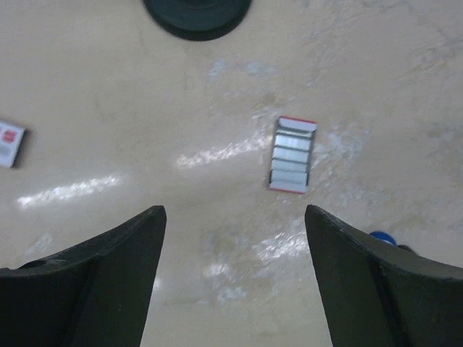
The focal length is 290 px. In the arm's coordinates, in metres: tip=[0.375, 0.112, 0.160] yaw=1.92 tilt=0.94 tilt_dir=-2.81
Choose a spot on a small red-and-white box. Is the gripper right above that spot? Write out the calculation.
Small red-and-white box: pixel (11, 134)
Where the gripper would land: (232, 204)
Error right in the picture ≈ -0.207 m
Error up in the picture ≈ 0.066 m
Picture right, in the arm's axes = (cos(yaw), sin(yaw)) = (cos(1.92), sin(1.92)) = (-0.342, 0.940)
Picture up, in the arm's axes = (-sin(yaw), cos(yaw)) = (-0.940, -0.342)
Move = error right · picture right + error up · picture up = -0.207 · (-0.342, 0.940) + 0.066 · (-0.940, -0.342) = (0.009, -0.217) m
Target = tip + move = (0.375, 0.112) + (0.009, -0.217) = (0.384, -0.105) m
Distance to move = √(0.009² + (-0.217)²) = 0.217 m
Lined up (within 0.02 m)? 0.217 ≥ 0.02, so no
